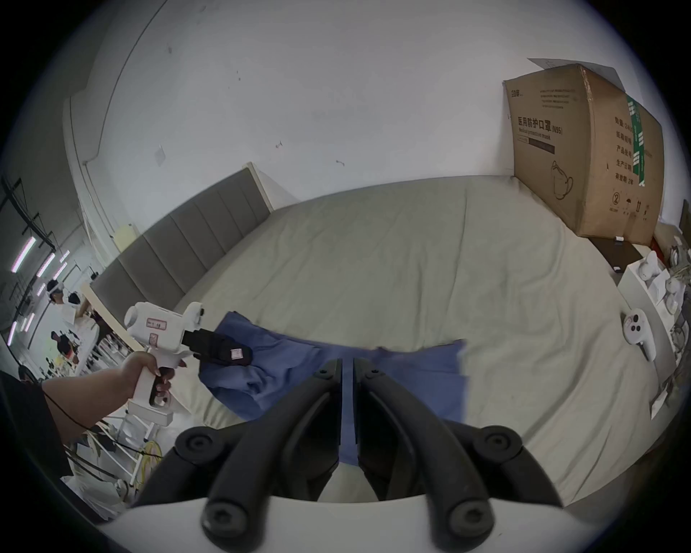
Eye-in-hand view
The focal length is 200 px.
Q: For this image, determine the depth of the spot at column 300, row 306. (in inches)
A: Around 17.9 inches.
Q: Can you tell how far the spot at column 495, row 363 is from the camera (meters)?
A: Around 0.227 meters.
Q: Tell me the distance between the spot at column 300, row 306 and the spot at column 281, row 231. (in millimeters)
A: Around 551 millimeters.
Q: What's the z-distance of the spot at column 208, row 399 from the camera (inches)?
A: Around 12.4 inches.
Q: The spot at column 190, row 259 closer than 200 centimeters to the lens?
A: Yes.
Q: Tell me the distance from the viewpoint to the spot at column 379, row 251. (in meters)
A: Around 0.524 meters.
